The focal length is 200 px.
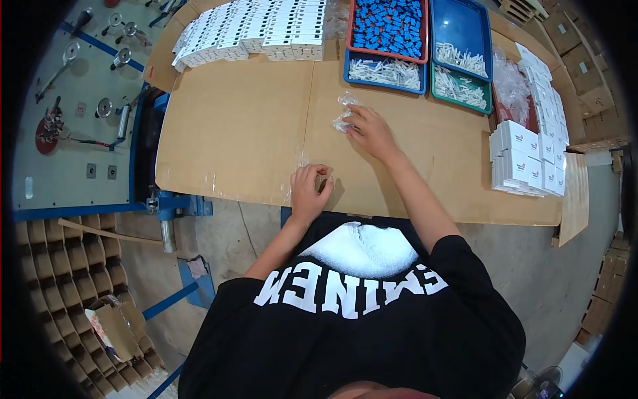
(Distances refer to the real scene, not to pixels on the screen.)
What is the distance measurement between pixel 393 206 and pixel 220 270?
1338 mm

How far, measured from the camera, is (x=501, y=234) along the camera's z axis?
103.5 centimetres

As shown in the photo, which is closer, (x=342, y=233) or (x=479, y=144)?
(x=342, y=233)

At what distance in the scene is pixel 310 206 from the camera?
1.555 feet

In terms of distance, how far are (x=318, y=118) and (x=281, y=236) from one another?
32.6 centimetres

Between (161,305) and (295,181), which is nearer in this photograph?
(295,181)

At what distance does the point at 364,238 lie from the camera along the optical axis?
38.9 cm

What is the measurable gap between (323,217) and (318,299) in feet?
0.905

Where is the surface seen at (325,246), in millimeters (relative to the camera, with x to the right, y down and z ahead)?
(3, 97, 358)

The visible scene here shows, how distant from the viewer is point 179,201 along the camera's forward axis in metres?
1.156

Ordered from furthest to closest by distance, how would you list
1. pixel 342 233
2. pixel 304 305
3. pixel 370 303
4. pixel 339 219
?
pixel 339 219
pixel 342 233
pixel 370 303
pixel 304 305

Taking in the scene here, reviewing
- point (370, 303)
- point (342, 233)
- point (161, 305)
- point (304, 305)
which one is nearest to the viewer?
point (304, 305)

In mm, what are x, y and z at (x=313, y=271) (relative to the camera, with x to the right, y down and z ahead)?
(-16, 123, 306)

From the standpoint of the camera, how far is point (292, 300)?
25.3 cm

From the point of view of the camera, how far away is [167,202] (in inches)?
41.18

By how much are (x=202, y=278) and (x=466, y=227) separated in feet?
6.581

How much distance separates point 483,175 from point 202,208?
160.2 centimetres

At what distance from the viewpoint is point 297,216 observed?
1.573ft

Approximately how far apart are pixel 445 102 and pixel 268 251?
654 millimetres

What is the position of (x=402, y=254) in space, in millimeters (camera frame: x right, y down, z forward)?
(158, 123, 377)

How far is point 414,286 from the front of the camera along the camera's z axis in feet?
0.889

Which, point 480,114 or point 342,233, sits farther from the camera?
point 480,114

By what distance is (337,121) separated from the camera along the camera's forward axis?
524 millimetres
